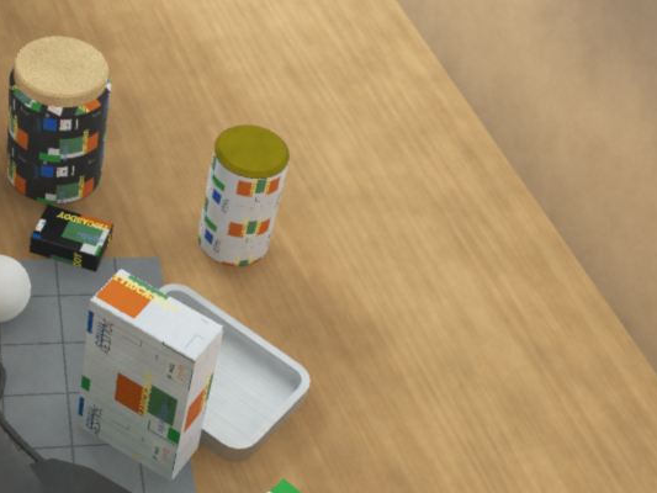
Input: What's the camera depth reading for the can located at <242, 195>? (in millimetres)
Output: Around 1172 mm.
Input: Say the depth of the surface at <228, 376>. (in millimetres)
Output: Close to 1153 mm.
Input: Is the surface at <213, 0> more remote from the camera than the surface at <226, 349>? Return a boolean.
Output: True
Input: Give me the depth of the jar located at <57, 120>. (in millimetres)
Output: Depth: 1169 mm.
